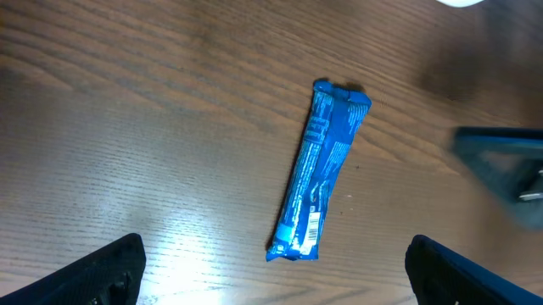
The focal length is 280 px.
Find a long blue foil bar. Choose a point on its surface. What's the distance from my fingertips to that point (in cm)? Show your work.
Where the fingertips would meet: pixel (270, 250), depth ≈ 9.5 cm
Long blue foil bar: pixel (340, 108), depth ≈ 26.9 cm
Forward = object depth − fingertip depth = 26.9 − 9.5 = 17.4 cm
Right of the fingertips ≈ 6.6 cm
Down from the fingertips ≈ -7.7 cm
Distance = √(forward² + right² + down²) = √(17.4² + 6.6² + (-7.7)²) = 20.1 cm
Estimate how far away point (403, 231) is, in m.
0.364
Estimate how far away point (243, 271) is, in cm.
31.2
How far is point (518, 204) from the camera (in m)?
0.196
